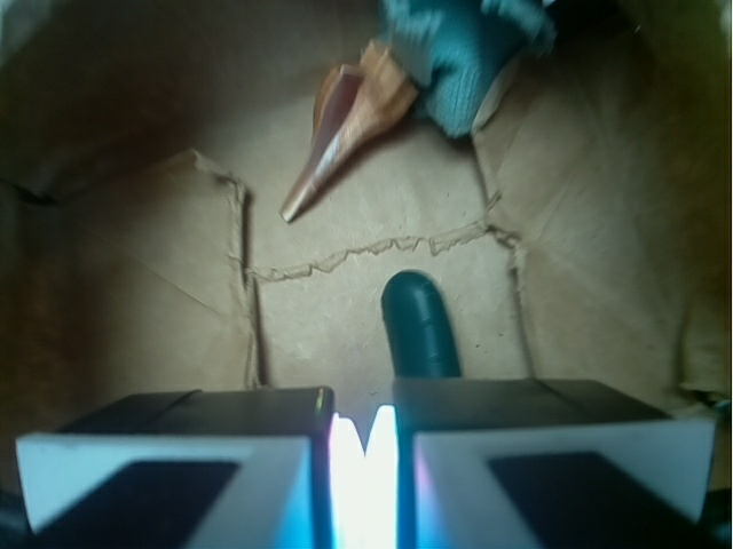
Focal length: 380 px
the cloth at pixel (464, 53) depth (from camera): 115 mm
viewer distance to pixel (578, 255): 139 mm
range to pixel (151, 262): 159 mm
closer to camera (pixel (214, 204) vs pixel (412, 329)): Pixel (412, 329)
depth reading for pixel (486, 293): 145 mm
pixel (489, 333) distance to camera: 143 mm
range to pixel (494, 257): 146 mm
